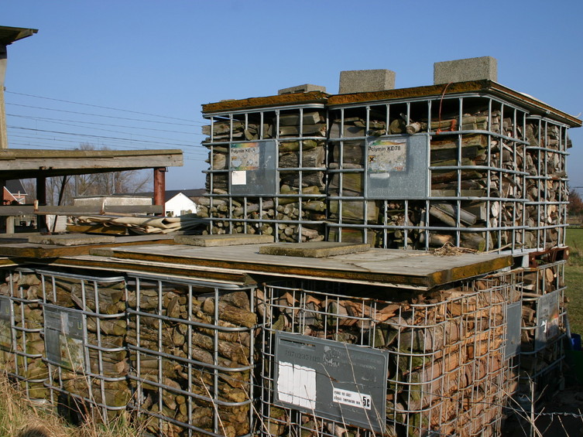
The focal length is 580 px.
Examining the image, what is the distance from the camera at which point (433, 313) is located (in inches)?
203

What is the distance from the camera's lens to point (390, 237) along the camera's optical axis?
8.17 meters

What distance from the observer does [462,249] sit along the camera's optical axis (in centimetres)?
722

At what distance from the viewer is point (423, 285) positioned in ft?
15.4

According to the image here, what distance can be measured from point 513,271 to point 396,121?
8.31 ft

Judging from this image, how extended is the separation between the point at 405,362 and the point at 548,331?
14.9 ft

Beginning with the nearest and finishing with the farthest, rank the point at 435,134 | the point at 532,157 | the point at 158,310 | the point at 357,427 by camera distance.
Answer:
the point at 357,427 < the point at 158,310 < the point at 435,134 < the point at 532,157

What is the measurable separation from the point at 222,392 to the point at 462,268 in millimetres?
2564

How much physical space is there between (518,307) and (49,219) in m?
10.8

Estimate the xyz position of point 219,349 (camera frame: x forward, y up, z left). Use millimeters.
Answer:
(5602, -1263, 691)

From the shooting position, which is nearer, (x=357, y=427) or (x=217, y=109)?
(x=357, y=427)

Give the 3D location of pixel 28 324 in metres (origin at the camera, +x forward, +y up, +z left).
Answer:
(7.35, -1.33, 3.31)

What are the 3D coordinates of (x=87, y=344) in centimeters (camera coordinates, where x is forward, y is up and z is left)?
(649, -140, 227)

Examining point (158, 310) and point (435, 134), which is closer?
point (158, 310)

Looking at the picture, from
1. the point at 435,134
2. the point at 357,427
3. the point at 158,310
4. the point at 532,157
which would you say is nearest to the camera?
the point at 357,427

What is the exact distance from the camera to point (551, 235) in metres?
9.44

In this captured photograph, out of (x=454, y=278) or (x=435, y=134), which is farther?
(x=435, y=134)

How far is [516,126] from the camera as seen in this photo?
8.32m

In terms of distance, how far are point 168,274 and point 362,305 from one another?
209cm

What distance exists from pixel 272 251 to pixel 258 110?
358 centimetres

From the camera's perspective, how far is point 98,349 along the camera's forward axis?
643cm

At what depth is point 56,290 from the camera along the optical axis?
7.01 metres

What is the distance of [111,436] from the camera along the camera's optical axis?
5.74 metres
